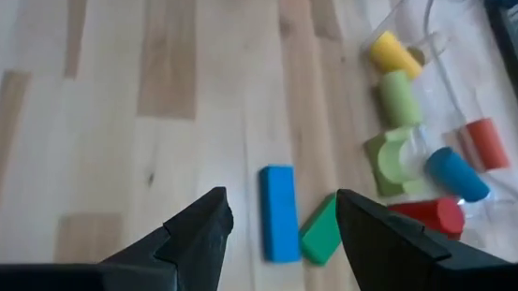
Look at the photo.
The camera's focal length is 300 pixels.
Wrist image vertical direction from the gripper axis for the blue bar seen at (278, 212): down
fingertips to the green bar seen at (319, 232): 4.0 cm to the right / 9.4 cm down / 11.0 cm forward
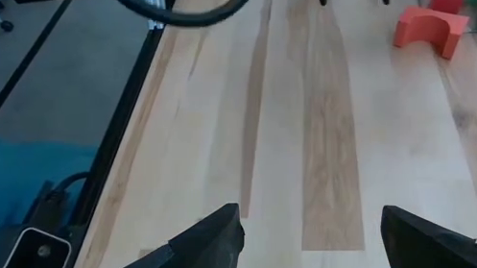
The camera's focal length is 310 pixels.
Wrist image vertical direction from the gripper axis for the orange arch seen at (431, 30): up
